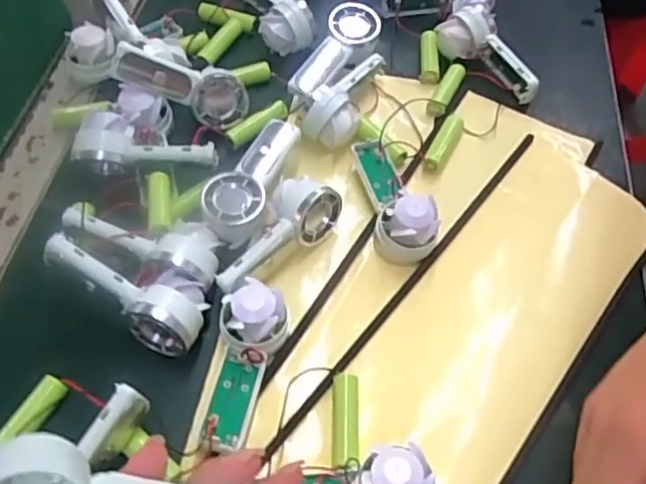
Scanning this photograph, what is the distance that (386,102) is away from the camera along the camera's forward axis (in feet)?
1.570

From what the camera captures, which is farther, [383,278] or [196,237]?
[383,278]

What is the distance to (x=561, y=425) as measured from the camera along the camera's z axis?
13.53 inches

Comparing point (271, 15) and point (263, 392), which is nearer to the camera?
point (263, 392)

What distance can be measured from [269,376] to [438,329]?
10.8 cm

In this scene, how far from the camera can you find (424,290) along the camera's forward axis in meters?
0.388

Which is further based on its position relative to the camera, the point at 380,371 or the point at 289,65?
the point at 289,65

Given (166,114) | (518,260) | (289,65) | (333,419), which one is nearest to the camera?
(333,419)

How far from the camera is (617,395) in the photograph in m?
0.293

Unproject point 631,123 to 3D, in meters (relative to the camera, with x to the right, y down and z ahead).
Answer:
(0.696, -0.266, 1.398)

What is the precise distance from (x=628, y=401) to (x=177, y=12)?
1.380ft

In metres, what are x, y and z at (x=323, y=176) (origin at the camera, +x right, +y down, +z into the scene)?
(0.000, -0.048, 0.456)

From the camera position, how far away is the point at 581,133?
1.540 feet

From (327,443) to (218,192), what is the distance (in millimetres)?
161

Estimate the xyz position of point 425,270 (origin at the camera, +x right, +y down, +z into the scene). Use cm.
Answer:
(6.5, 1.8, 39.6)

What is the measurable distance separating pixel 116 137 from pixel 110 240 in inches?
3.07

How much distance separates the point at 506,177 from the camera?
0.436 meters

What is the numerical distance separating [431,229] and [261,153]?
0.119m

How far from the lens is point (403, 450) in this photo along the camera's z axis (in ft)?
0.987

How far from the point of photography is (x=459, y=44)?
0.483m

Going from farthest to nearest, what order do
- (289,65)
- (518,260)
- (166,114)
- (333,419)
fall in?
(289,65) > (166,114) > (518,260) > (333,419)

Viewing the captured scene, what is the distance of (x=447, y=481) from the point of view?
0.321 metres

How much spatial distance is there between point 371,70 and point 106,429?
0.309 meters
